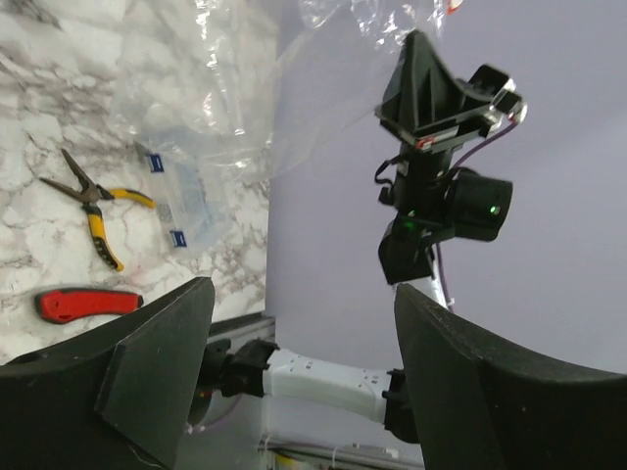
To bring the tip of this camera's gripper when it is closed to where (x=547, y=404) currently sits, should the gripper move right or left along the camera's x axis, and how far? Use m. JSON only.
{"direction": "right", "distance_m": 0.036}

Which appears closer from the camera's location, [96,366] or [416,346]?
[96,366]

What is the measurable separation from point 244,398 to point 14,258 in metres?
0.57

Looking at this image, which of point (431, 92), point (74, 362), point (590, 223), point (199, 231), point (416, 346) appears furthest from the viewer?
point (590, 223)

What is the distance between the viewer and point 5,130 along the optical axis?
1.242 ft

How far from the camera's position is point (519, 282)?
75.9 centimetres

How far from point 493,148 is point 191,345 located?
80.6cm

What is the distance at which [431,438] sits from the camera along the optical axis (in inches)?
3.62

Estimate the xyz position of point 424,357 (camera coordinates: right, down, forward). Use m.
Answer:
(0.028, 0.030, 0.098)

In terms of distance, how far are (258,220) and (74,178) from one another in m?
0.47

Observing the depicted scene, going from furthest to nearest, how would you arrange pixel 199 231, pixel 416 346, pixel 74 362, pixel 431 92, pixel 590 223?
pixel 590 223 → pixel 199 231 → pixel 431 92 → pixel 416 346 → pixel 74 362

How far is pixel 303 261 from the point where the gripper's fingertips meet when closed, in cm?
80.3

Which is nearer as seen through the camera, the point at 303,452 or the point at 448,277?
the point at 448,277

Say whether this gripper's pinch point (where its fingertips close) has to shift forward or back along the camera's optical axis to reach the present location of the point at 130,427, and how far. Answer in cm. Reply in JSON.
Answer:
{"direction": "back", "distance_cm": 7.0}

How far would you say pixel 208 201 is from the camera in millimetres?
635

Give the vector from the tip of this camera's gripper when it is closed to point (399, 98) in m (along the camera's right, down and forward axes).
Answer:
(0.083, -0.149, 0.202)

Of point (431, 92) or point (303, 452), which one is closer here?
point (431, 92)

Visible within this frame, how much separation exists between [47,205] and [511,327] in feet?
2.62

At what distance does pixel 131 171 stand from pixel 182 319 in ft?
1.62

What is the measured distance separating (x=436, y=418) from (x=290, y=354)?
547mm

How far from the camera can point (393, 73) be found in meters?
0.34

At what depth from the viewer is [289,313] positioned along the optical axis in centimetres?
95.7

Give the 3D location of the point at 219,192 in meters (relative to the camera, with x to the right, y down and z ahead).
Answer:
(-0.166, -0.082, 0.664)

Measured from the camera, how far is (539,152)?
75.4 centimetres

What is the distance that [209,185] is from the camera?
640 millimetres

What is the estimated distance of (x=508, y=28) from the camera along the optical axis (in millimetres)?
787

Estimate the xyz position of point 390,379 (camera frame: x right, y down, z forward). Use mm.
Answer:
(105, 197, 538)
